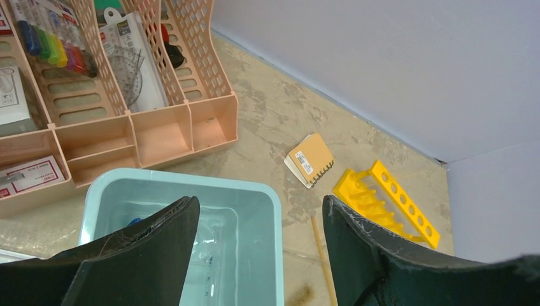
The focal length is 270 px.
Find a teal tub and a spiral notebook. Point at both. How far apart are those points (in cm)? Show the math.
Teal tub: pixel (235, 271), depth ~ 41.5 cm
Spiral notebook: pixel (308, 160), depth ~ 57.8 cm
Gap in the image plane ~ 21.1 cm
Depth gap = 57.8 - 41.5 = 16.3 cm
Total distance = sqrt(gap in the image plane**2 + depth gap**2) = sqrt(21.1**2 + 16.3**2) = 26.7 cm
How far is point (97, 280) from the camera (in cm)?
6.3
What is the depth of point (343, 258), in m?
0.106
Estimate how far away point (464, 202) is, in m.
0.812
